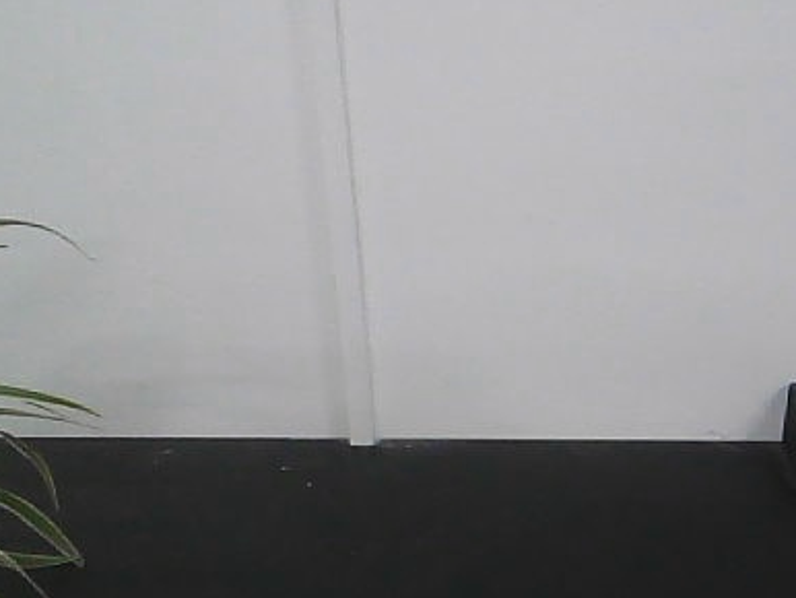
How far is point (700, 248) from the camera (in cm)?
96.2
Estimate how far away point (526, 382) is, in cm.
103.3
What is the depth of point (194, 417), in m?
1.06
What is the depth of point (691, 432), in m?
1.04
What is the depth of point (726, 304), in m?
0.99
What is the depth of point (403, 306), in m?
1.00
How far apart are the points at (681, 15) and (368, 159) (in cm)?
30.7
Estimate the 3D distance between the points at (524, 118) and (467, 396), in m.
0.29
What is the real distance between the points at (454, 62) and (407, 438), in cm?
37.9
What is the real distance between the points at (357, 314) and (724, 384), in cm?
37.1
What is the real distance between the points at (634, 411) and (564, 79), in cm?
33.8
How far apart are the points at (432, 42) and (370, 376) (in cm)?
33.0
